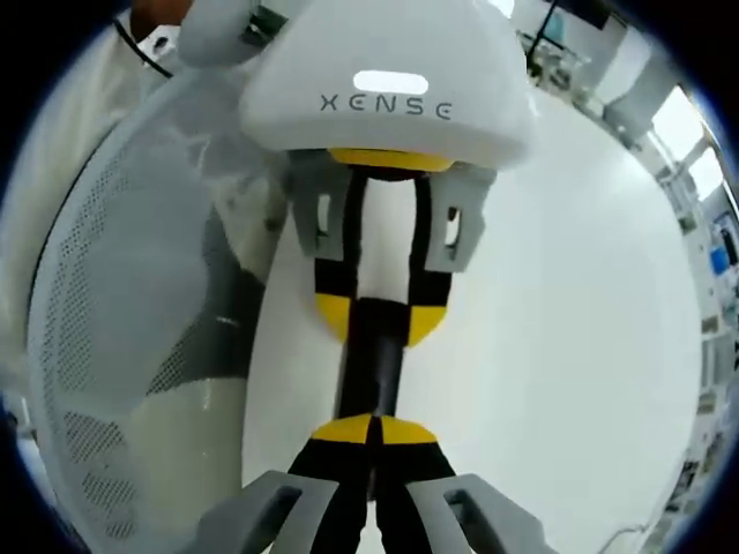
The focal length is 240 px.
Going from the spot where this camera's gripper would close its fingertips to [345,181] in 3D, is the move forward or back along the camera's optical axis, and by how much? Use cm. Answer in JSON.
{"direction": "back", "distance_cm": 2.7}

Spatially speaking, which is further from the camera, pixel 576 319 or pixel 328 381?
pixel 576 319

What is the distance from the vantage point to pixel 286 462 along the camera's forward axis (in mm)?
156

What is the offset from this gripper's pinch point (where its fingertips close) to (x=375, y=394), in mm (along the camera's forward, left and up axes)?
(31, 8, -14)

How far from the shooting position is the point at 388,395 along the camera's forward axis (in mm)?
162

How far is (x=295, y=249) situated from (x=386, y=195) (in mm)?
98

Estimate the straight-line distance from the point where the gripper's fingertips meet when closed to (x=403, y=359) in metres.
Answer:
0.06

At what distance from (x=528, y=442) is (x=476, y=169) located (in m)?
0.23

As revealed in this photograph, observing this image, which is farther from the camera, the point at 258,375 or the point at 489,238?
the point at 489,238

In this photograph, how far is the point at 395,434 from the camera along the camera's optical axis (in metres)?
0.08

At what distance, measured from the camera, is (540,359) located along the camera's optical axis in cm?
18.3

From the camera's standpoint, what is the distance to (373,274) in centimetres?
19.7

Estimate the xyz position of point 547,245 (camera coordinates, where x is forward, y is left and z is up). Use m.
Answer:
(0.214, -0.193, 0.054)

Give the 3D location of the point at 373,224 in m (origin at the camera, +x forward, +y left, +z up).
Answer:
(0.209, -0.002, 0.061)

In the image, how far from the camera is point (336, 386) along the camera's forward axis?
0.17 m

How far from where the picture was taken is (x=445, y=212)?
0.10 metres

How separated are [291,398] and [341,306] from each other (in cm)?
8.7

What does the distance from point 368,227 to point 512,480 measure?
280 mm

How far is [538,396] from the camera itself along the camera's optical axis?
6.88 inches

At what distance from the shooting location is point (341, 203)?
110mm

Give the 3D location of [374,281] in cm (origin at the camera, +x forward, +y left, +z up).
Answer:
(19.5, -0.2, 1.0)

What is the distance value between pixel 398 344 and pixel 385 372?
0.072 ft

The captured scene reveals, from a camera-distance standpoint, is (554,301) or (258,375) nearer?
(258,375)

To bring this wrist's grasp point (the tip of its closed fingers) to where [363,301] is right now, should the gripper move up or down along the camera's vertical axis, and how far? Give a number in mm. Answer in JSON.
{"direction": "up", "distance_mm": 50}

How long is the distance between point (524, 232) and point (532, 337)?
0.11 metres
